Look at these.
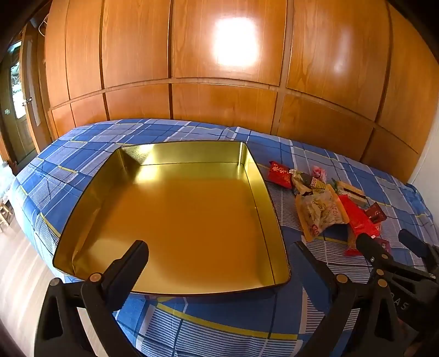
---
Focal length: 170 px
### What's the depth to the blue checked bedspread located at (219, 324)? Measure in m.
About 0.138 m from the camera.

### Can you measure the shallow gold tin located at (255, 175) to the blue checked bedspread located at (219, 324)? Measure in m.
That's roughly 0.215 m.

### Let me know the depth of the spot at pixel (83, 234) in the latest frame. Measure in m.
Its depth is about 0.192 m.

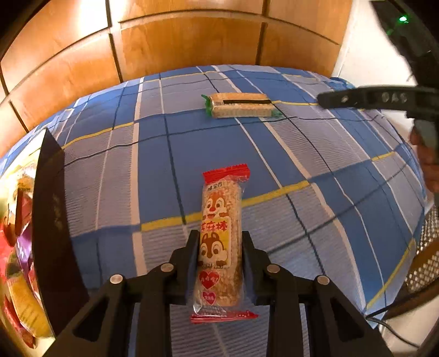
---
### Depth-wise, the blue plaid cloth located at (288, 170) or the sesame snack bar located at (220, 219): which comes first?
The sesame snack bar.

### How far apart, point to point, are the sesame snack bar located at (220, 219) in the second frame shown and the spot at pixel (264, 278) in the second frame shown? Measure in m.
Around 0.046 m.

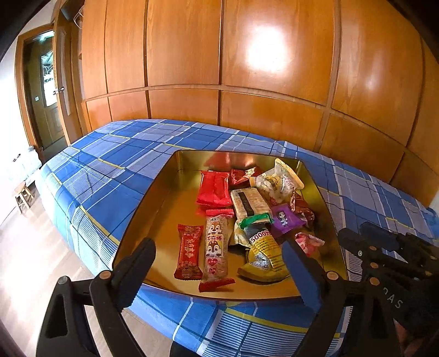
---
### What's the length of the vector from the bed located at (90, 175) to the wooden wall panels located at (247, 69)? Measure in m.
~0.583 m

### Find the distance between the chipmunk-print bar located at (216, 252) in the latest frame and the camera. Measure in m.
The camera is 0.194 m from the chipmunk-print bar located at (216, 252) in the latest frame.

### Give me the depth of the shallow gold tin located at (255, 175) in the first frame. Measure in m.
Roughly 0.263 m.

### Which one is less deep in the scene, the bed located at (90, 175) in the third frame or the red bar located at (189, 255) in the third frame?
Going with the red bar.

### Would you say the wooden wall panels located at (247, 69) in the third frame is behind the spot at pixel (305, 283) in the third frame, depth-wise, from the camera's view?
Yes.

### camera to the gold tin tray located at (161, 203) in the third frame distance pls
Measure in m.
I'd say 0.294 m.

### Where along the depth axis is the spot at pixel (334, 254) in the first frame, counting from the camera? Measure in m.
Estimated at 0.201 m.

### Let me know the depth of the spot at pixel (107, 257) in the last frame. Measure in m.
Maybe 0.204 m.

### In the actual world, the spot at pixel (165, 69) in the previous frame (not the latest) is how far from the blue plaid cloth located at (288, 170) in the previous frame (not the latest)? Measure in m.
Roughly 0.395 m.

